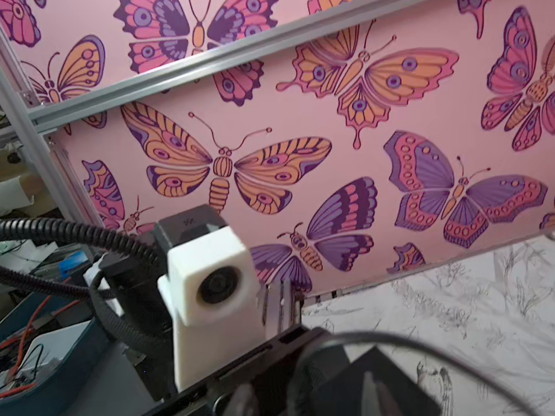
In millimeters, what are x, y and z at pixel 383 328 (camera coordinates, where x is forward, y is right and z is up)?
(519, 151, -158)

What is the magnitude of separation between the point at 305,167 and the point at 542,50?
39.8cm

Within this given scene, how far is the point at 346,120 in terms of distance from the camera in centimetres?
58.0

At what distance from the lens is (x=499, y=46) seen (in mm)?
523

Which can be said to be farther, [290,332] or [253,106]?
[253,106]

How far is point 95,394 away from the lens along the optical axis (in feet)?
2.005

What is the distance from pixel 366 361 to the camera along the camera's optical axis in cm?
11.9

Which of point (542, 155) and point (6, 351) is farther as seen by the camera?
point (6, 351)

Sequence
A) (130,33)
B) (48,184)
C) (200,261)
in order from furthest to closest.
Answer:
(48,184) → (130,33) → (200,261)

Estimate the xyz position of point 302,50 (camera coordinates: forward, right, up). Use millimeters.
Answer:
(544, 40, 219)

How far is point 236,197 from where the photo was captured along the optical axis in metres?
0.642

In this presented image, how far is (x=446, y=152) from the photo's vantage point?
589 millimetres

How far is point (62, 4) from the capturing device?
547mm

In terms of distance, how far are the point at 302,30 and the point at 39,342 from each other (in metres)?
0.643

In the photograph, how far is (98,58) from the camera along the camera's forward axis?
57.0 cm

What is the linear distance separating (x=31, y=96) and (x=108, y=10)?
17.4 cm

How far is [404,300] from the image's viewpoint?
0.550 meters

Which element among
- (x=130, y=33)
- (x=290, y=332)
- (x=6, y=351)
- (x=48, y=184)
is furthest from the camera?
(x=6, y=351)

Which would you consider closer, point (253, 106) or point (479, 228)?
point (253, 106)

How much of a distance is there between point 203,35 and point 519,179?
0.556 m

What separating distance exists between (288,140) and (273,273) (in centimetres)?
23.7

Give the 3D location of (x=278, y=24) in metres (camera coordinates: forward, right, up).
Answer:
(0.535, 0.004, 0.250)

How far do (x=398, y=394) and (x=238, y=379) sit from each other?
102 millimetres
